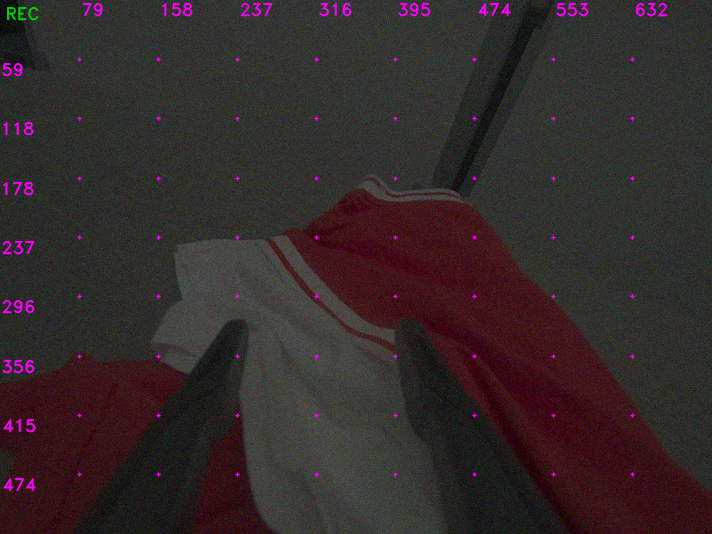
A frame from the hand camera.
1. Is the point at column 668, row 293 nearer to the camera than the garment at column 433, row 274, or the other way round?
The garment at column 433, row 274.
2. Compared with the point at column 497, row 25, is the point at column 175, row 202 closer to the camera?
Yes.
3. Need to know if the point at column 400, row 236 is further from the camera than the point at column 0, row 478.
Yes.
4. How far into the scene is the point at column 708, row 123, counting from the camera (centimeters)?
45.2 cm.
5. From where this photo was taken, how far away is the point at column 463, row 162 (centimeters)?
59.5 cm.
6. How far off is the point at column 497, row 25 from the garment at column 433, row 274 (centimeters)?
46.4 cm.
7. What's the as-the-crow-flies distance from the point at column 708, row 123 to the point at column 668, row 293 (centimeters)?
23.1 cm.
